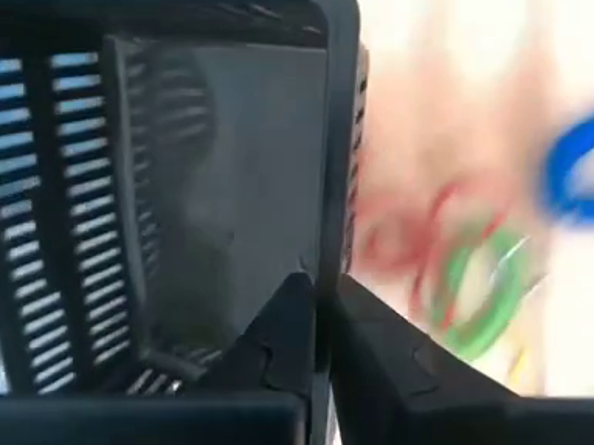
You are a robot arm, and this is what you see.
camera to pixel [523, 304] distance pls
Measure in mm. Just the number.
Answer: 216
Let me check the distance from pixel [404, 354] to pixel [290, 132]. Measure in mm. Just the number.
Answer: 101
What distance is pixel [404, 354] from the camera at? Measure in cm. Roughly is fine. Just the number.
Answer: 7
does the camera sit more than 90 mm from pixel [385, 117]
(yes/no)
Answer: Yes
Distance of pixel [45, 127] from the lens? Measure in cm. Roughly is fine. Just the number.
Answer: 15
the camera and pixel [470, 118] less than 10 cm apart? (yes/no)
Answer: No
